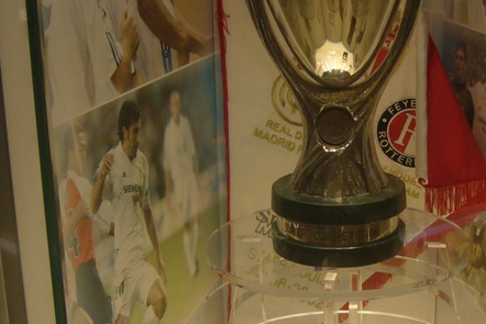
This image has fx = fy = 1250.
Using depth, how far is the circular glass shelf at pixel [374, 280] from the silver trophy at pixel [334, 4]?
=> About 321 mm.
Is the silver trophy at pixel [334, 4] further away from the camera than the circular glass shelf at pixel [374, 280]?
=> no
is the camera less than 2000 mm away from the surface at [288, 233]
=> yes
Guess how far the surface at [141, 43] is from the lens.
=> Somewhere near 1206 mm.
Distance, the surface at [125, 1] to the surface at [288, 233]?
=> 279 mm or so.
